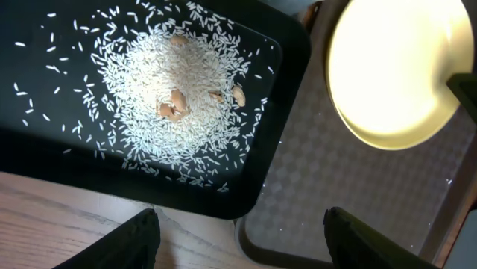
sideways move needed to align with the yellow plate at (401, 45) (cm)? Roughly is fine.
right by 18

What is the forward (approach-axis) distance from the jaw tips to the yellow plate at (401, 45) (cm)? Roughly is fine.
22

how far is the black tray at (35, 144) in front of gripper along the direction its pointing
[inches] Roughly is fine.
4

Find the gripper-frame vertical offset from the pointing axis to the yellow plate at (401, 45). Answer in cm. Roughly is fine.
up by 4

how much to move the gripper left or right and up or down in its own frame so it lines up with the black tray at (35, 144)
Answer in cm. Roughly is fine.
left by 18, then down by 3

